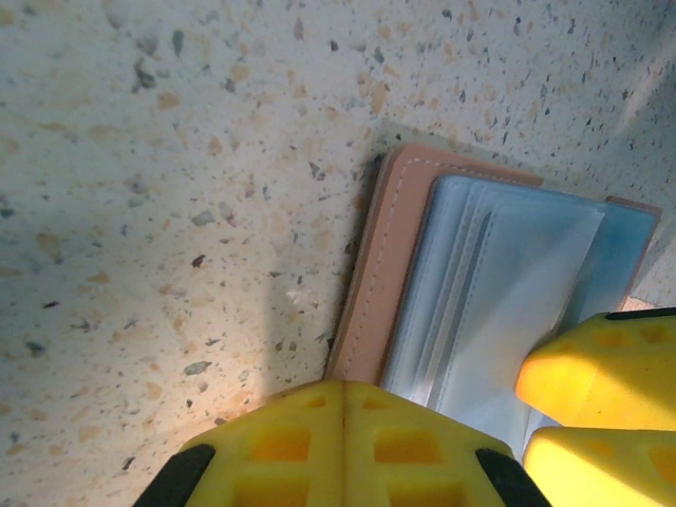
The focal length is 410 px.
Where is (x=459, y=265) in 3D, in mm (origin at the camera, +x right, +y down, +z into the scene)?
(29, 3, 99)

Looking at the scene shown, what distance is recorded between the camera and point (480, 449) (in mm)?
62

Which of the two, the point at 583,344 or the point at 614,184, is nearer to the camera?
the point at 583,344

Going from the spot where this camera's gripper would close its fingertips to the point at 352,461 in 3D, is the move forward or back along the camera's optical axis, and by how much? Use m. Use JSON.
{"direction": "back", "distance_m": 0.034}

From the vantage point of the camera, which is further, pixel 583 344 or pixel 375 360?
pixel 583 344

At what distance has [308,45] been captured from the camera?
6.6cm

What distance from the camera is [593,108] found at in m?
0.127

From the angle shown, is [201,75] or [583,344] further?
[583,344]

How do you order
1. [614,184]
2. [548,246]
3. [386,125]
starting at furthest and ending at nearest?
[614,184] > [548,246] > [386,125]

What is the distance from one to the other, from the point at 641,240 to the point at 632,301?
0.222 ft

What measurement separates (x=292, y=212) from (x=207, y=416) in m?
0.042

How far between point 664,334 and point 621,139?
6.9cm

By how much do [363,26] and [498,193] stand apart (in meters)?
0.050

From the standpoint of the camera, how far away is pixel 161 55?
54mm

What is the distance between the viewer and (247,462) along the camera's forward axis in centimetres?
6.0

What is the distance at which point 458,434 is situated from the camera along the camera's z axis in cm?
6.6

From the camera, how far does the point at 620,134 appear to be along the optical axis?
0.144 meters

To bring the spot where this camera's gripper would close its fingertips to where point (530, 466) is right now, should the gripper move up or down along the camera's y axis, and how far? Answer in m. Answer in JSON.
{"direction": "down", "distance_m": 0.019}

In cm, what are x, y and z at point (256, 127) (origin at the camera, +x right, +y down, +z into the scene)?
(-1.3, -2.0, 6.5)

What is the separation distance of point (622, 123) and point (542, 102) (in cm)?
5.5

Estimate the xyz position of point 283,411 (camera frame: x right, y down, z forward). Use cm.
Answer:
(-1.0, 2.9, 7.4)

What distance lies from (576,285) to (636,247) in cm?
4.4

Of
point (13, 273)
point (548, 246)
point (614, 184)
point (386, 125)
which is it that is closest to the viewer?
point (13, 273)

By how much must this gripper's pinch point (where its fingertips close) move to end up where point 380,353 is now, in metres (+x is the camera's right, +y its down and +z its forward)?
(0.009, -0.011, 0.003)

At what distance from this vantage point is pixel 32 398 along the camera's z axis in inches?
2.29

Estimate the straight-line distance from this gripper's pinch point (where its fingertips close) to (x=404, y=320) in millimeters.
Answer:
23

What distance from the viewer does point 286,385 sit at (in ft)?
0.284
